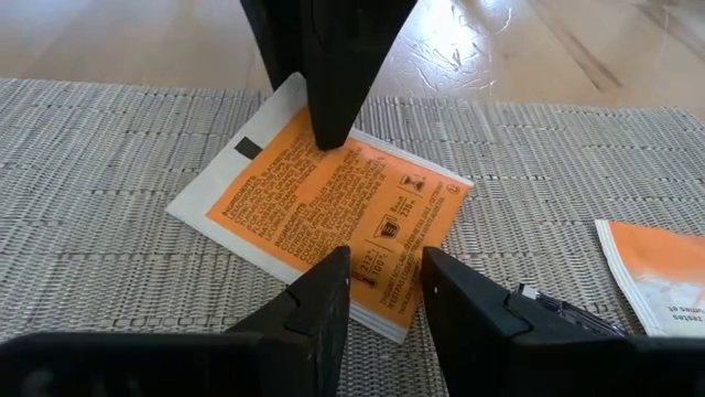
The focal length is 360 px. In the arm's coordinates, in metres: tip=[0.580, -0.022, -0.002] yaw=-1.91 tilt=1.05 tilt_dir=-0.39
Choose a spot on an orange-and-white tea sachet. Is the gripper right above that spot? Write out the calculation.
Orange-and-white tea sachet: at (329, 215)
Going straight down, the gripper lands at: (382, 283)
Error right in the picture ~ -0.019 m
Error up in the picture ~ 0.024 m
Picture right, in the arm's axes = (cos(yaw), sin(yaw)) = (cos(-1.91), sin(-1.91)) = (-0.333, -0.943)
Picture up, in the arm's axes = (-sin(yaw), cos(yaw)) = (0.943, -0.333)
Move = error right * picture right + error up * picture up = -0.019 * (-0.333, -0.943) + 0.024 * (0.943, -0.333) = (0.029, 0.010) m
Goal = tip + move = (0.580, -0.022) + (0.029, 0.010) = (0.609, -0.012) m
Length of the move = sqrt(0.029**2 + 0.010**2) = 0.031 m
Lined up (within 0.02 m)? 0.031 >= 0.02, so no
